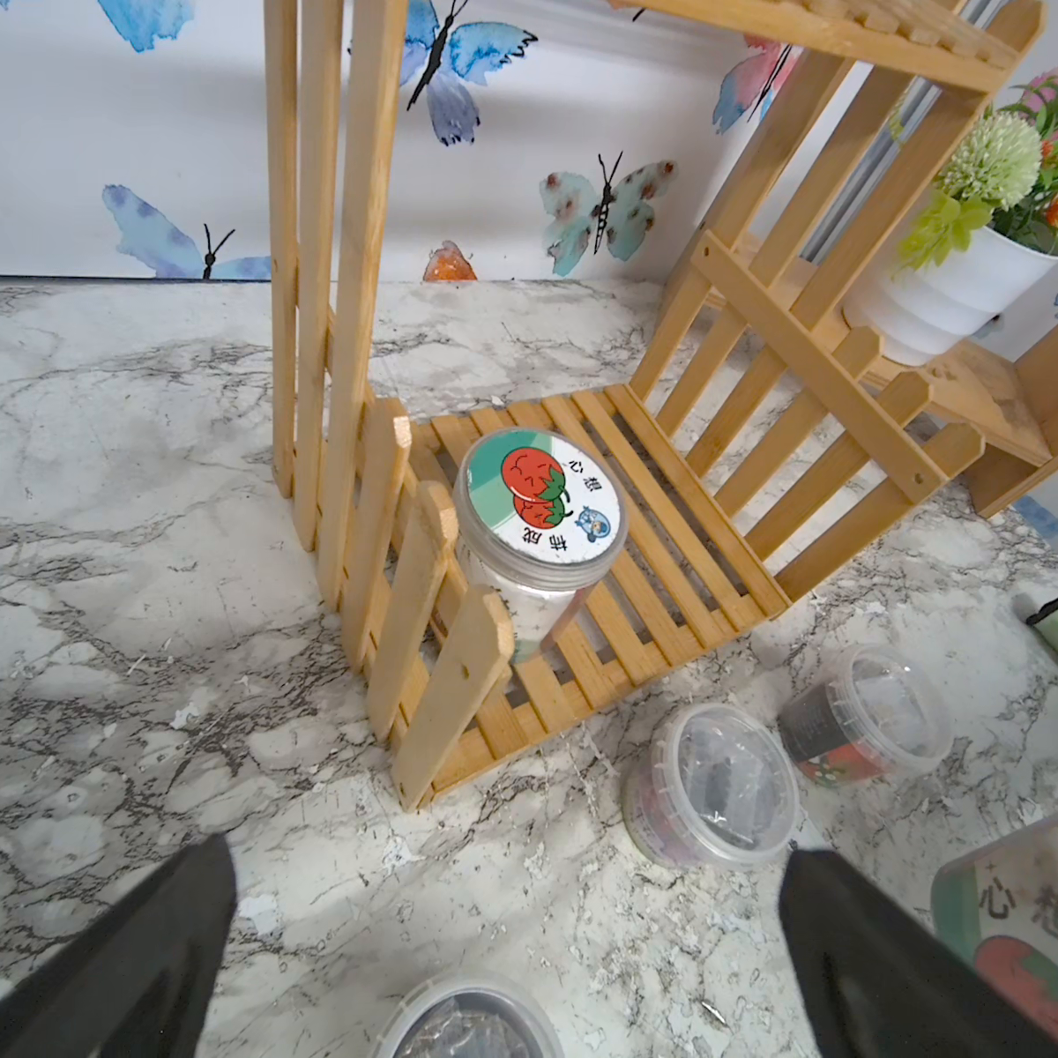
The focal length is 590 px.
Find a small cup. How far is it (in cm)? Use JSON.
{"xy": [864, 725], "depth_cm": 31.4}
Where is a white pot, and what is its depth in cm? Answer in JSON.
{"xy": [929, 306], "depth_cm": 48.1}
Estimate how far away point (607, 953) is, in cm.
27.7
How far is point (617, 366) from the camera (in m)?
0.541
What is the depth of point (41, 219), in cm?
39.2
